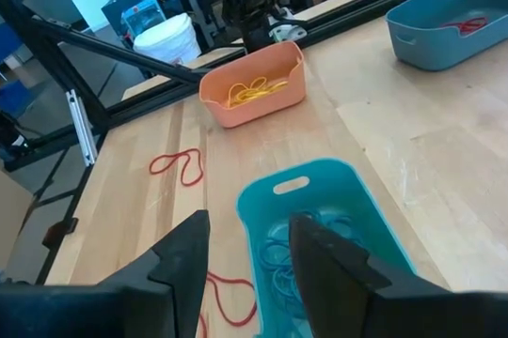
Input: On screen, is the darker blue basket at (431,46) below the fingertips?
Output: no
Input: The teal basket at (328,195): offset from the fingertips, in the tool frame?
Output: right 0.088 m, then down 0.063 m, then forward 0.159 m
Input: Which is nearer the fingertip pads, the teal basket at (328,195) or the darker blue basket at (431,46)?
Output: teal basket
